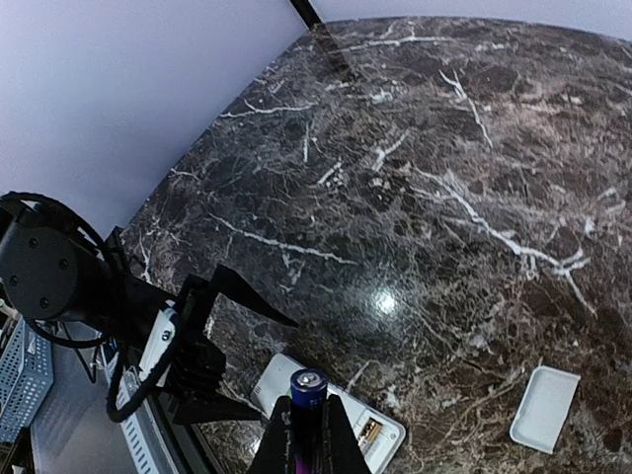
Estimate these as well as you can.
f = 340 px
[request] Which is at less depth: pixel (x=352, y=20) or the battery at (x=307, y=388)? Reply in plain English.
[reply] Measured from the camera, the closer of pixel (x=352, y=20) and the battery at (x=307, y=388) is the battery at (x=307, y=388).
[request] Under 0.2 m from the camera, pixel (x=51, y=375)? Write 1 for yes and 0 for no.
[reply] 0
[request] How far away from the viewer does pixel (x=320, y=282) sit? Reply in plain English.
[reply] The range from the camera to pixel (x=320, y=282) is 33.4 cm.
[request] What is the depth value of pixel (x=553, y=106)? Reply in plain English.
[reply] Seen from the camera, pixel (x=553, y=106) lies at a depth of 28.4 cm.
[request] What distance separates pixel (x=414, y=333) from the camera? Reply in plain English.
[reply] The distance between the lens and pixel (x=414, y=333) is 25.8 cm.
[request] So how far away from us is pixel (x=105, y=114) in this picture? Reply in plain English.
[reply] The distance from the camera to pixel (x=105, y=114) is 59.7 cm.
